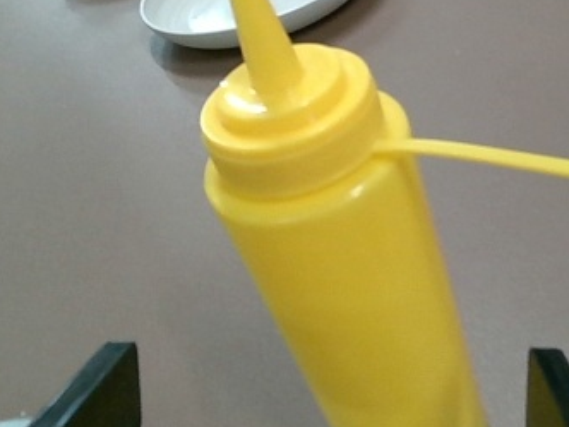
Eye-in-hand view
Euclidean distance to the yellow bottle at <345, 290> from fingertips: 32 mm
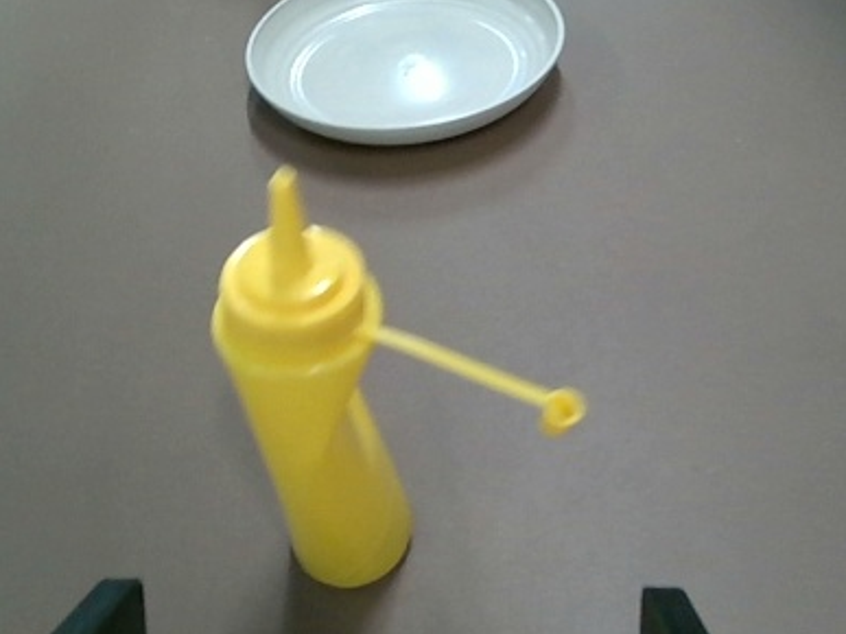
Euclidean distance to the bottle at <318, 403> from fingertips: 80 mm
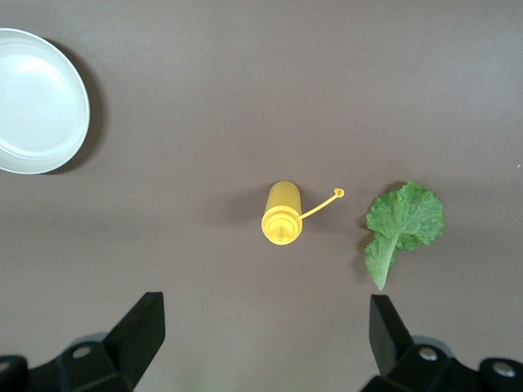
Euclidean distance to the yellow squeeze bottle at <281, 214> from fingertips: 238 mm
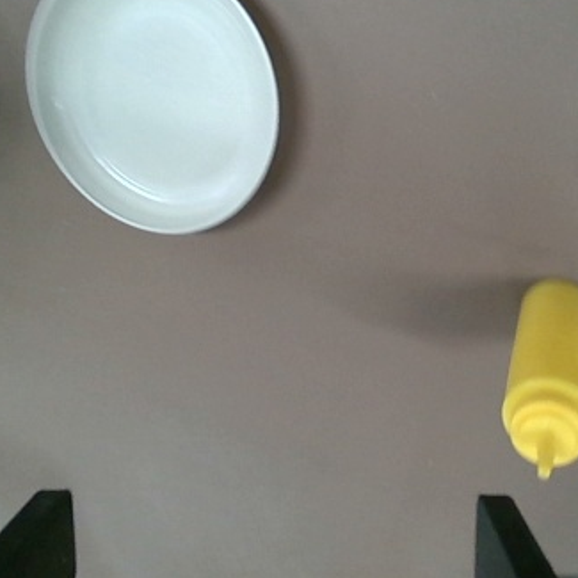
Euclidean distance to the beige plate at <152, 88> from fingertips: 404 mm
